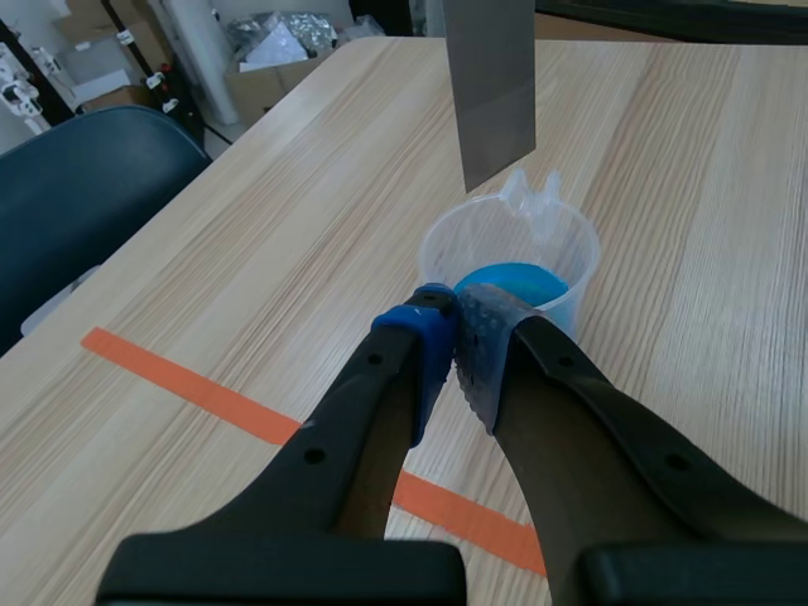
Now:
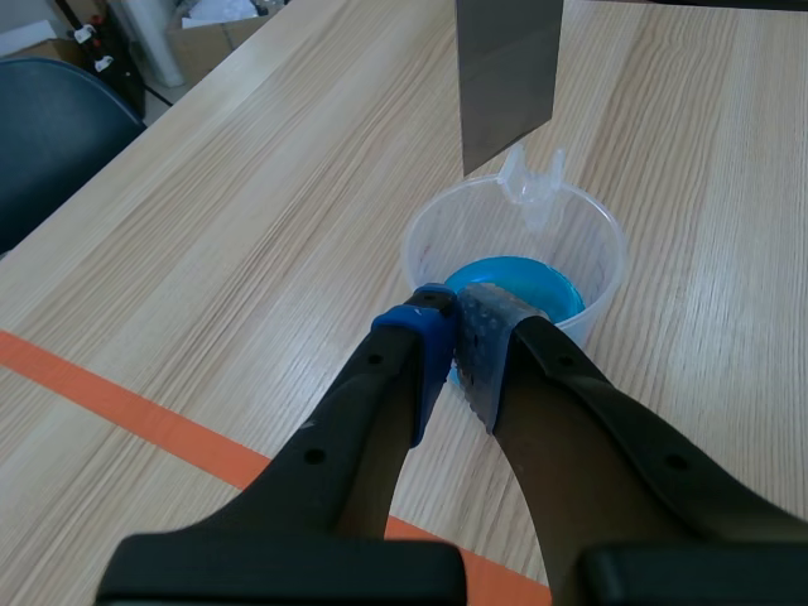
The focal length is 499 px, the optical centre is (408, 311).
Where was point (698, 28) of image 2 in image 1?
[701, 63]
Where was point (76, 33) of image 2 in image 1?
[148, 80]
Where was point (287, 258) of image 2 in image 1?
[329, 267]
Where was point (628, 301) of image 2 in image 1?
[620, 301]
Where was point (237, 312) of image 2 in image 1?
[287, 311]
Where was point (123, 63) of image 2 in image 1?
[186, 105]
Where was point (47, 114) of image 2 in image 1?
[133, 151]
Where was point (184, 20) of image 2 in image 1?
[242, 65]
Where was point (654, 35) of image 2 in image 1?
[660, 71]
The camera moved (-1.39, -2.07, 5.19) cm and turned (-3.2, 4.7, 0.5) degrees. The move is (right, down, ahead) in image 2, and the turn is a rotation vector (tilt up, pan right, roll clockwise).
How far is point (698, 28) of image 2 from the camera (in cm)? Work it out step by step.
Match in image 1: (701, 63)
Lens distortion: small
Without the rotation = (701, 63) rotated by (3.2, -4.7, -0.5) degrees = (654, 37)
Disparity in x = 654 − 698 = -44 px
Pixels from centre = 654 − 408 = 246 px
Depth = (focal length × move right − pixels from centre × move ahead) ÷ disparity = (499 × (-1.39) − 246 × 5.19) ÷ (-44) = (-693.61 − 1276.74) ÷ (-44) = -1970.35 ÷ (-44) = 44.8 cm
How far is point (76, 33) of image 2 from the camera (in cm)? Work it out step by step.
Match in image 1: (148, 80)
Lens distortion: small
Without the rotation = (148, 80) rotated by (3.2, -4.7, -0.5) degrees = (83, 35)
Disparity in x = 83 − 76 = 7 px, too small to triangulate
Depth ≈ 170.5 cm
